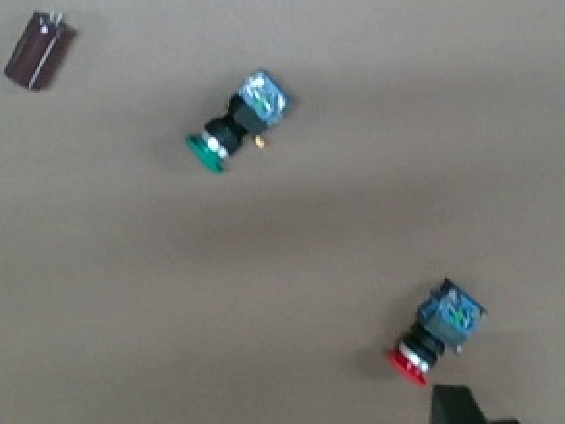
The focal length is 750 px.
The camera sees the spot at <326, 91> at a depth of 21.7 inches.
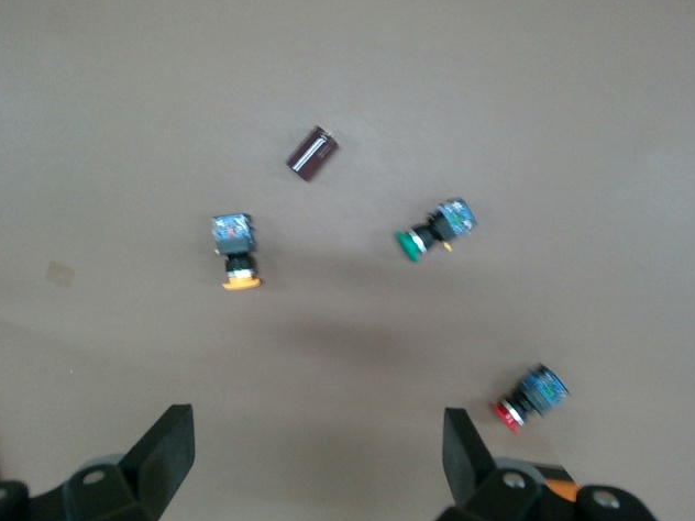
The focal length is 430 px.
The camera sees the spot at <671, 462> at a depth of 19.9 inches.
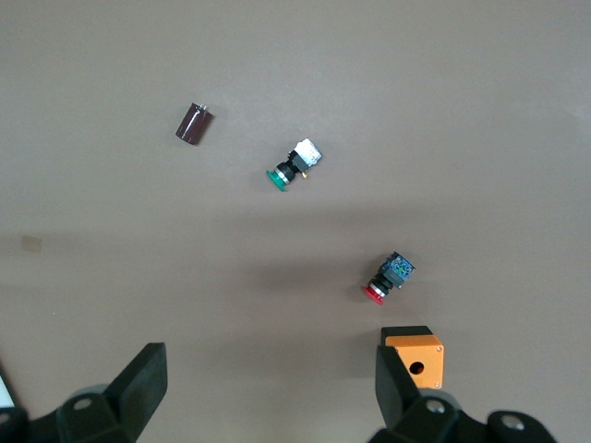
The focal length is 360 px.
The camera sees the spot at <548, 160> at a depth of 20.8 inches.
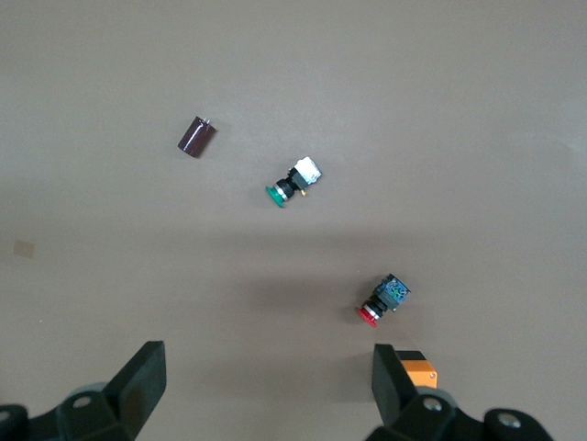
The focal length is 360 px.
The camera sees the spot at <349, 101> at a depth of 20.2 inches.
